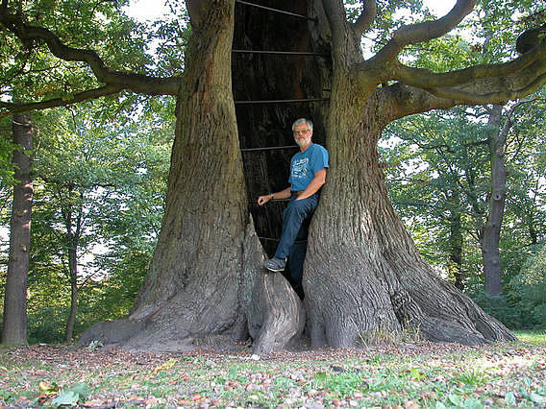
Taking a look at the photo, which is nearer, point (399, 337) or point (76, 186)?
point (399, 337)

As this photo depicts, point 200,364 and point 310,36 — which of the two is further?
point 310,36

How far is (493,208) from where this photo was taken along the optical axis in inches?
746

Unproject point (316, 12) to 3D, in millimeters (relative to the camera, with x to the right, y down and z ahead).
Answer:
(670, -2949, 7742)

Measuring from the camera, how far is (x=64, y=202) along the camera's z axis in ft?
56.7

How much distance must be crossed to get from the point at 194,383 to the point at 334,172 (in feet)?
12.4

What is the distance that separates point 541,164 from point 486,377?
18.3 metres

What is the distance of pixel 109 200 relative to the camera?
1802cm

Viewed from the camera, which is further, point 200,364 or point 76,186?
point 76,186

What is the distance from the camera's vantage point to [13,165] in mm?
9138

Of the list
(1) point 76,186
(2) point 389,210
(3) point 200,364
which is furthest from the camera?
(1) point 76,186

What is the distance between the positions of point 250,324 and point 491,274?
50.6ft

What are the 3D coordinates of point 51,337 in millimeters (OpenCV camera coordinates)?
(-7620, 4581, 17601)

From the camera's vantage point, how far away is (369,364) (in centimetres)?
387

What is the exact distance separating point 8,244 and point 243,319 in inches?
593

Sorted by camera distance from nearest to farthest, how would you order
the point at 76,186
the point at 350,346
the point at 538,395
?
the point at 538,395, the point at 350,346, the point at 76,186

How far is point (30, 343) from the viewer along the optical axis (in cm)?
1670

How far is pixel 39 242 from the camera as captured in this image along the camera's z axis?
17.8 m

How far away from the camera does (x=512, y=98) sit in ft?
21.7

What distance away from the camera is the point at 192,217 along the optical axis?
6413mm

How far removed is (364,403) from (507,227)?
22003 mm

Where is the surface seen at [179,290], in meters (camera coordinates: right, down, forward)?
(-1.11, 1.02, 6.05)

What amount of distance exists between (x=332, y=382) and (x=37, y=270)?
56.6 ft
